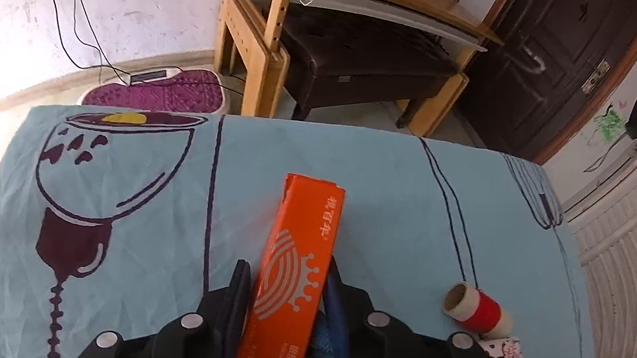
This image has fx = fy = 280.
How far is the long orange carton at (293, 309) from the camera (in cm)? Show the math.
Physical span ~ 2.4 cm
Edges: (254, 298), (315, 316)
Apparent span = sqrt((315 - 254)**2 + (316 - 298)**2) = 64 px
Depth = focal length * physical span / apparent span = 280 * 2.4 / 64 = 10.5 cm
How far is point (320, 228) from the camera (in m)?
0.116
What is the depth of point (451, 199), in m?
0.185
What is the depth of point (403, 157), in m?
0.192
